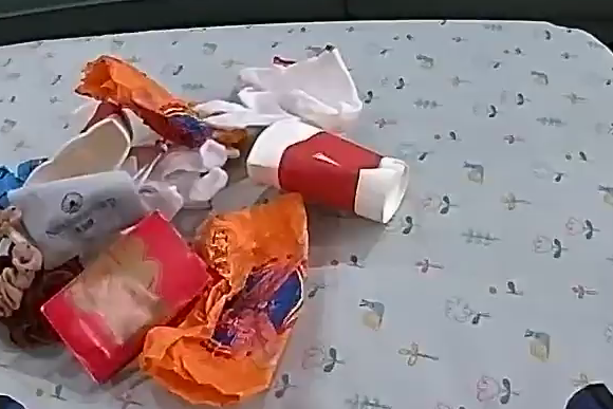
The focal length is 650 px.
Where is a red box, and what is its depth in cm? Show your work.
Pixel: (128, 300)
Endpoints: (68, 349), (187, 242)
Size in pixels = √((187 - 68)² + (349 - 242)²) = 160 px
Real size ≈ 9.0 cm
Depth = focal length · real size / size in pixels = 650 · 9.0 / 160 = 36.6 cm
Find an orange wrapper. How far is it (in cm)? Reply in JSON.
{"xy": [234, 311], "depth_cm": 36.8}
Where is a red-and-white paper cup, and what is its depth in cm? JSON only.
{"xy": [334, 173], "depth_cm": 38.7}
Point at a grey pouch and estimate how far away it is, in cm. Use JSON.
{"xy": [75, 210], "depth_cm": 36.9}
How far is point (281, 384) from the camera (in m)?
0.341
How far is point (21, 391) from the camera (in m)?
0.347
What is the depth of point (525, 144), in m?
0.448
